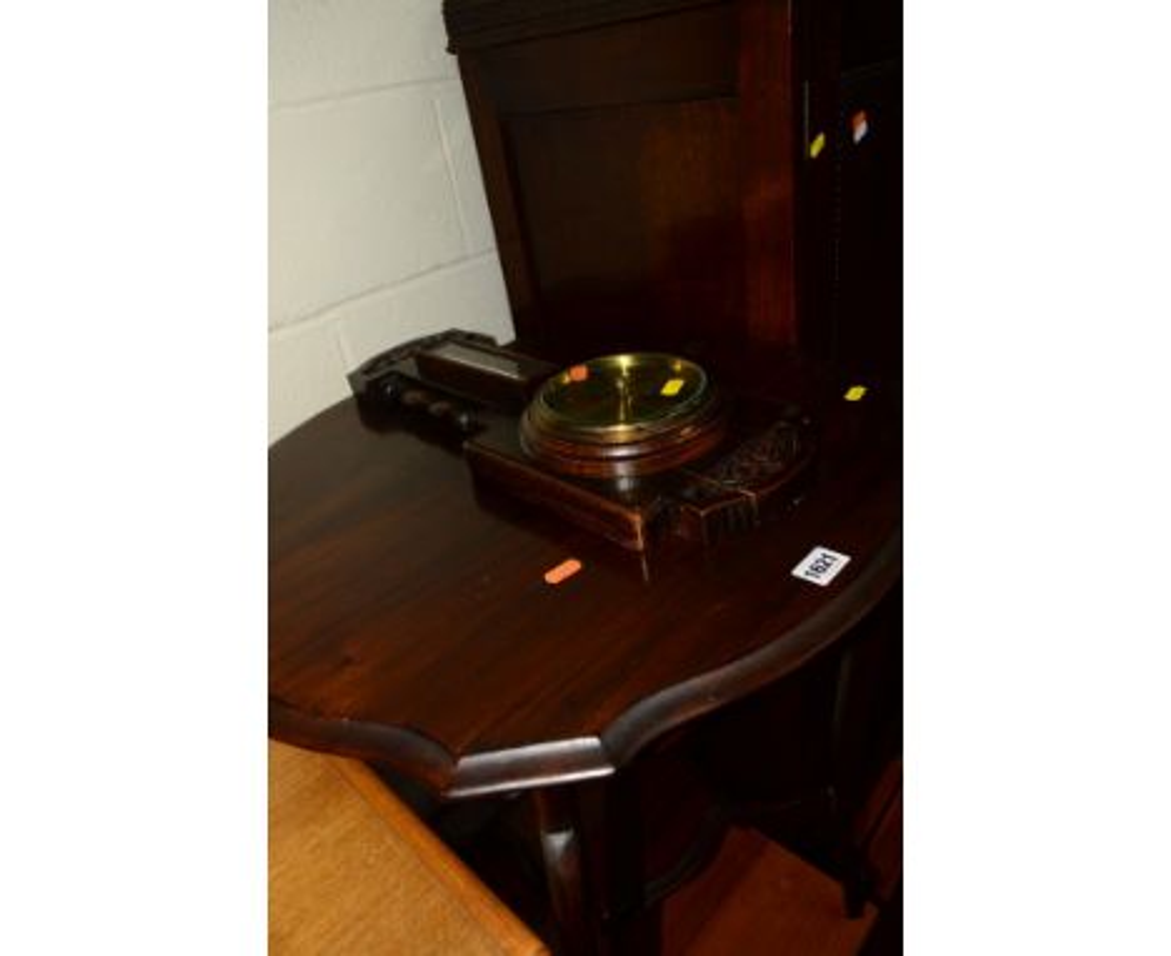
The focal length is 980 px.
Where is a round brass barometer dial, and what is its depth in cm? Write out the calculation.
Pixel: (624, 416)
Edges: (521, 429), (719, 404)
Apparent span = √((719 - 521)² + (429 - 404)²) = 200 px
Actual span ≈ 20.0 cm
Depth = focal length · actual span / apparent span = 980 · 20.0 / 200 = 98.0 cm
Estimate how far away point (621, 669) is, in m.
0.788
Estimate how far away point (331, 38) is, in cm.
130.1
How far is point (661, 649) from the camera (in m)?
0.799
